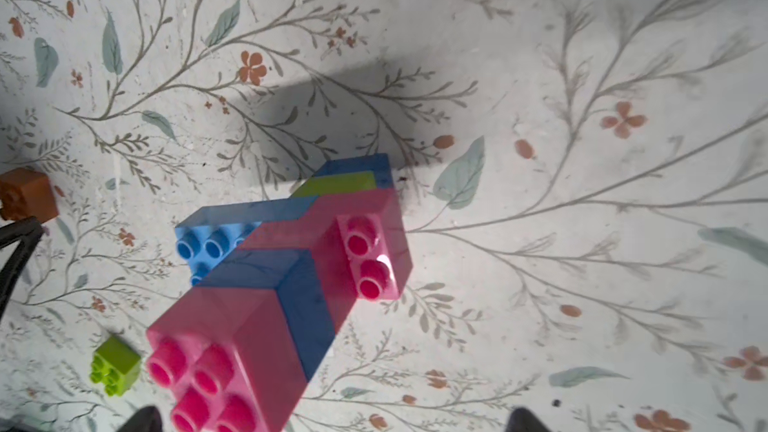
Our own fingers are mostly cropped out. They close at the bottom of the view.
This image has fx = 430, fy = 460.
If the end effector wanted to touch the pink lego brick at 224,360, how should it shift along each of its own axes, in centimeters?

You'd move 2.8 cm left, 0.6 cm up and 1.2 cm forward.

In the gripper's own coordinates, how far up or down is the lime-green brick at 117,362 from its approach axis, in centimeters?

For the arm to point straight at the lime-green brick at 117,362, its up/down shift in gripper coordinates is 18.2 cm down.

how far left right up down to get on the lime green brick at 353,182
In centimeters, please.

Move 0.5 cm right and 1.0 cm up to align with the lime green brick at 353,182.

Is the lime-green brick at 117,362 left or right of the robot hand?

My answer: left.

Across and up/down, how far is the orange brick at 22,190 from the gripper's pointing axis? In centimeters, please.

The in-plane displacement from the gripper axis to the orange brick at 22,190 amounts to 21.6 cm left and 4.7 cm down.

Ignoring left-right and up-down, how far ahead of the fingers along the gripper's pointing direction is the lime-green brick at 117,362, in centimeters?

Roughly 18.3 cm ahead of the tips.

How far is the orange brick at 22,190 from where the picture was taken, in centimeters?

Roughly 29.4 cm.

